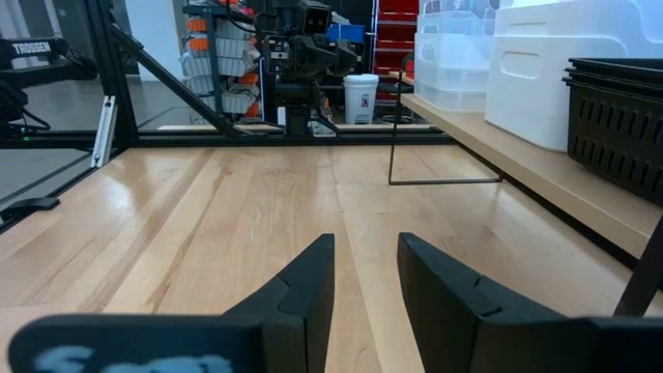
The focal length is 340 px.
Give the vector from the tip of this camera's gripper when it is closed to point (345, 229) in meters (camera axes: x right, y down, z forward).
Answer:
(0.006, 0.032, 0.325)

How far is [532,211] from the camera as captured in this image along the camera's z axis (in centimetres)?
49.2

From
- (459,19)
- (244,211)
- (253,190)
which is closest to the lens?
(459,19)

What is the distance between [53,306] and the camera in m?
0.30

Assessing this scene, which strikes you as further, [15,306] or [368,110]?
[368,110]

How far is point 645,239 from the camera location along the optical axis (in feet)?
0.51

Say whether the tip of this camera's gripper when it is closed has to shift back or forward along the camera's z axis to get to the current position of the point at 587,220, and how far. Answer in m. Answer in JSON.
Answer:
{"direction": "forward", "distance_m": 0.072}

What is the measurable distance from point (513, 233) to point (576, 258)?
0.235ft

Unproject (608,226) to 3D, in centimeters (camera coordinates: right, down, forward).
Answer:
(14.2, 1.8, 17.1)

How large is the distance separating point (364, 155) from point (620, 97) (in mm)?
514

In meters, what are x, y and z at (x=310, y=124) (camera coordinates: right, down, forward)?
(-0.050, -0.148, 0.755)

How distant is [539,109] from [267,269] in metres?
0.29

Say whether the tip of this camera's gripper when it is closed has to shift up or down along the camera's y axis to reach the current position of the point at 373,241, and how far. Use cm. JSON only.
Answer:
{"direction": "down", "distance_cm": 4.4}

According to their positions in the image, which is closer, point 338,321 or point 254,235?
point 338,321

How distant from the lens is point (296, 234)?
421mm

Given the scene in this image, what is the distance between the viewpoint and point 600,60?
23.0 centimetres

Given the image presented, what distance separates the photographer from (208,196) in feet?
1.68

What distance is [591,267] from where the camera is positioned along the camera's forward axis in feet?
1.22

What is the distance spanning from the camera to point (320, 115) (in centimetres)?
75.4

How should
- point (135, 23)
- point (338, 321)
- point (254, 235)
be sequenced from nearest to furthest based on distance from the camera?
point (338, 321) < point (254, 235) < point (135, 23)

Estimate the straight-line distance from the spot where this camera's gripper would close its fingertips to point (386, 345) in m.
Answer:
0.20

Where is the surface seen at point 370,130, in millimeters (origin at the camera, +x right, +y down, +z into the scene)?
(90, -145, 803)

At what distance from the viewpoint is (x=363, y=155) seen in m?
0.70

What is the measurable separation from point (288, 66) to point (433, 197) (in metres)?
0.31

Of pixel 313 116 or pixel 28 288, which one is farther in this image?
pixel 313 116

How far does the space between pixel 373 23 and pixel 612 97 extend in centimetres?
383.3

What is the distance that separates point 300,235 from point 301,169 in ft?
0.73
